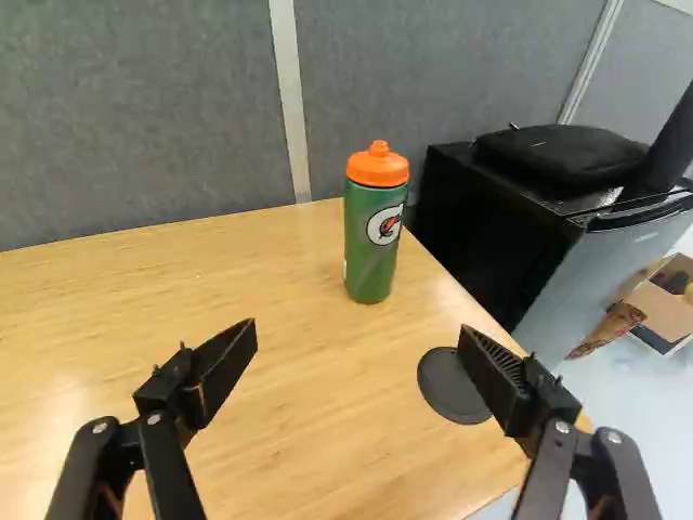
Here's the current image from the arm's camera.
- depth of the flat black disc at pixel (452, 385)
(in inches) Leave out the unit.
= 12.6
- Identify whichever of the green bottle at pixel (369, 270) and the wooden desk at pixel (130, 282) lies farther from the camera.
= wooden desk
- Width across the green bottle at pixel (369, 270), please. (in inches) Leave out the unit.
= 2.9
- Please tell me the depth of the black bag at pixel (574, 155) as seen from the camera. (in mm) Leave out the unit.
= 504
